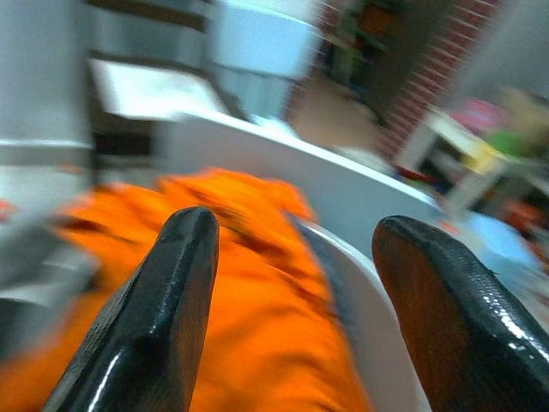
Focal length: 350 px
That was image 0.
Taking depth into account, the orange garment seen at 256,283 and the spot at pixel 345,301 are 16 cm apart.
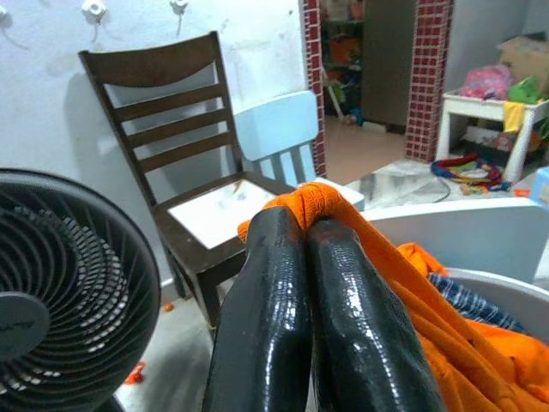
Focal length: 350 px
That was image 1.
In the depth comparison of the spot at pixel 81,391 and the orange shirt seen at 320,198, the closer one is the orange shirt seen at 320,198.
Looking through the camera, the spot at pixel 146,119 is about 102 cm away.
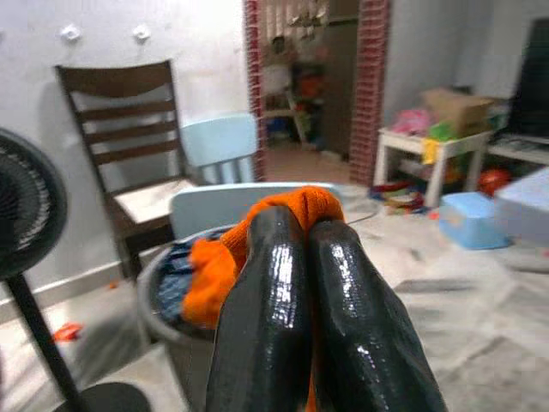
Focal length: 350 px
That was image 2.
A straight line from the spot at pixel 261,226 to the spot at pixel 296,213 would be 1 cm long.
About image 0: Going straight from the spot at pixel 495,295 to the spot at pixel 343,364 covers 28 cm.
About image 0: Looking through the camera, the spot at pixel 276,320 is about 28 cm away.
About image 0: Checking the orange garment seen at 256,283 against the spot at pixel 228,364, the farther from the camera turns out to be the orange garment seen at 256,283.
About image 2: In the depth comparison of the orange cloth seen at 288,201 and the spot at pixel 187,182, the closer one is the orange cloth seen at 288,201.
